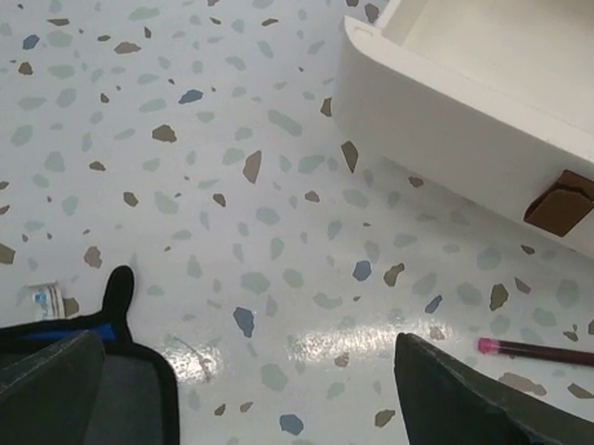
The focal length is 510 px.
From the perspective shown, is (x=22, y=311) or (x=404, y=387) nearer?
(x=404, y=387)

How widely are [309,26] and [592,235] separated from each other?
0.910ft

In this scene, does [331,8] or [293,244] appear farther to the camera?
[331,8]

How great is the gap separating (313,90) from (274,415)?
9.79 inches

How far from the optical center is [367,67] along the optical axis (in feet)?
0.832

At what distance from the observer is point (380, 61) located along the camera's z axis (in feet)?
0.807

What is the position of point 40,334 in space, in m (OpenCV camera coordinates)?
(-0.169, 0.074, 0.319)

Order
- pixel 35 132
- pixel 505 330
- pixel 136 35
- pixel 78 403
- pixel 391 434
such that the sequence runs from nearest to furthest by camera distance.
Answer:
pixel 78 403 < pixel 391 434 < pixel 505 330 < pixel 35 132 < pixel 136 35

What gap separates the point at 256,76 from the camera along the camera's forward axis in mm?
411

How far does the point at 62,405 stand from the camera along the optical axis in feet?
0.375

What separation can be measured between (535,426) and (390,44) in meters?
0.205

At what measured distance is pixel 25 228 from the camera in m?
0.353

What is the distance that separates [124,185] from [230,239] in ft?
0.296

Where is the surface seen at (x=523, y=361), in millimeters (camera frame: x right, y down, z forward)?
(152, 93, 336)

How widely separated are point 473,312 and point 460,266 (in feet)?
0.111

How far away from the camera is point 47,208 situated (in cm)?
35.9

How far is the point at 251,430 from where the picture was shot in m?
0.310

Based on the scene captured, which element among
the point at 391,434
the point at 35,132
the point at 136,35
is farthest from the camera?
the point at 136,35

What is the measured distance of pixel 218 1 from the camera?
1.438ft

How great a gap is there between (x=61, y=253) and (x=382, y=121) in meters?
0.236

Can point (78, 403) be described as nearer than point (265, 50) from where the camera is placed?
Yes

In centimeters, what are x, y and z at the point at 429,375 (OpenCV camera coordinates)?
(3.1, 3.6, 11.5)

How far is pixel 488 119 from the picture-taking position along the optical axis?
0.788 feet
